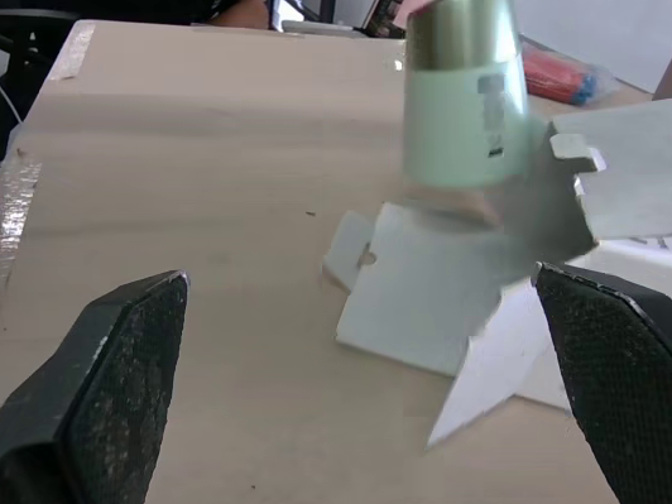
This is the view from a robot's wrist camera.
Q: How far away from the viewer does point [422, 86] sit?
A: 10.3 in
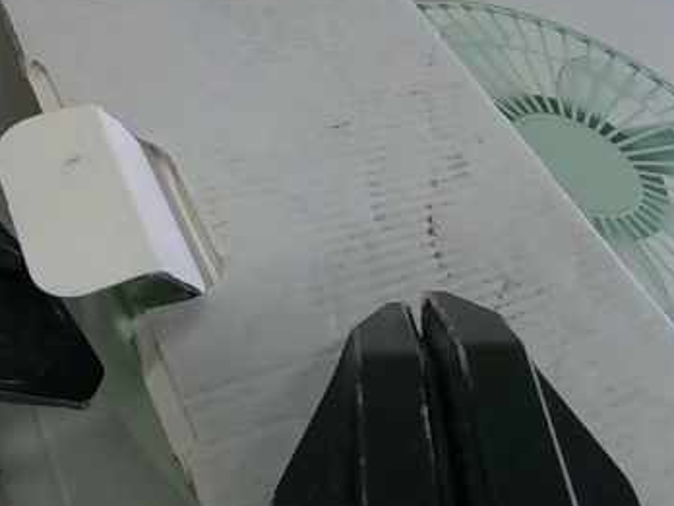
Q: How far away from the viewer does point [558, 493] sit?
A: 2.4 in
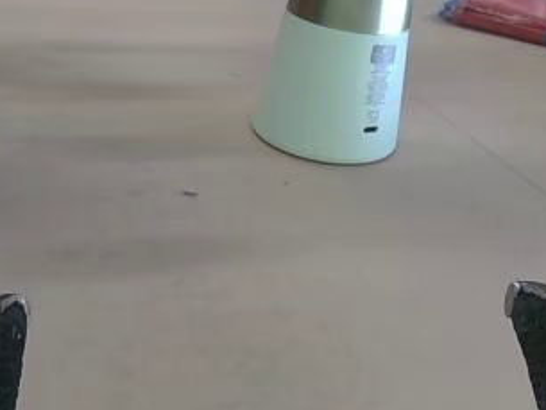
Q: How far away from the viewer does point [292, 317] sit?
A: 9.4 in
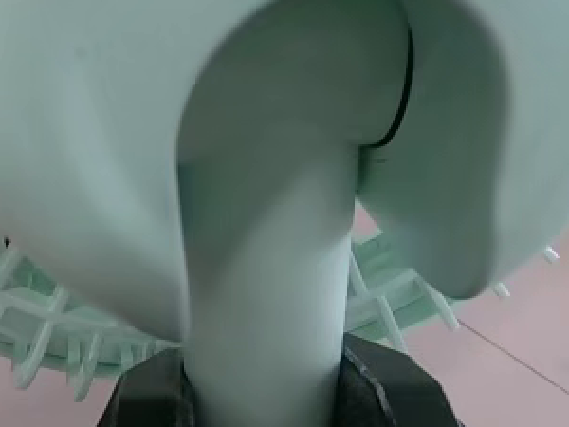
Q: How far away from the viewer does point [198, 295] sit?
A: 2.8 in
